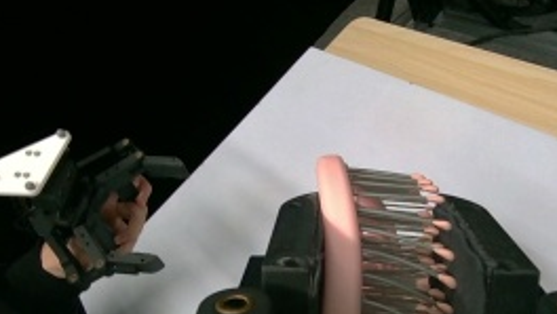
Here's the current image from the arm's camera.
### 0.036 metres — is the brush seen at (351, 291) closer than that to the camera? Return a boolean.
false

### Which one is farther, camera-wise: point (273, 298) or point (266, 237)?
point (266, 237)

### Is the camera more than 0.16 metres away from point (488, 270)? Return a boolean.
false

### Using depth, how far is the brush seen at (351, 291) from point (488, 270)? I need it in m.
0.026

